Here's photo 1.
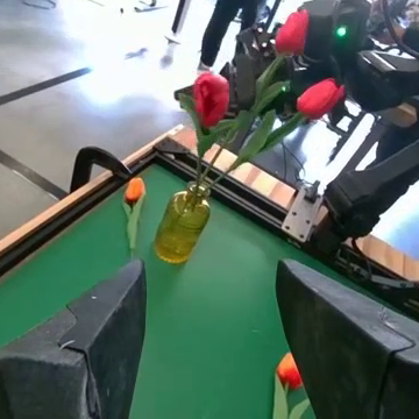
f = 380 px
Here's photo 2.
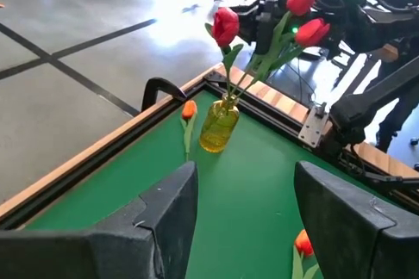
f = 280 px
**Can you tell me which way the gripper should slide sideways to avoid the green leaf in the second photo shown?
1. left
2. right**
1

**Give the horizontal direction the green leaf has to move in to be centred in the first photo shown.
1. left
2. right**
1

